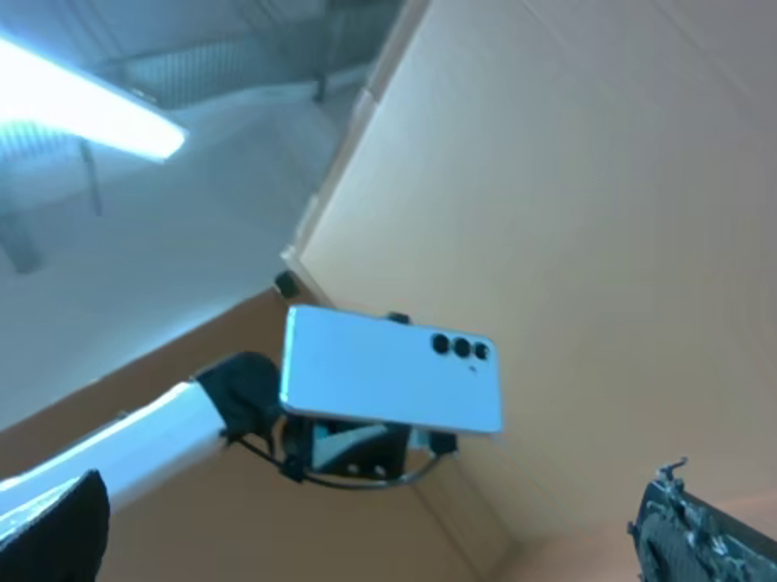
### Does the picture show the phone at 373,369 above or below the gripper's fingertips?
above

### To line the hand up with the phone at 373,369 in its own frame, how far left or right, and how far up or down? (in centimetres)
left 0.2, down 11.3

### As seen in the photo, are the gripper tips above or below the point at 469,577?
above

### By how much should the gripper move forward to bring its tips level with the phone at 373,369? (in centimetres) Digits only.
23.0

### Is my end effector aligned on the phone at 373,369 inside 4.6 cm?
no

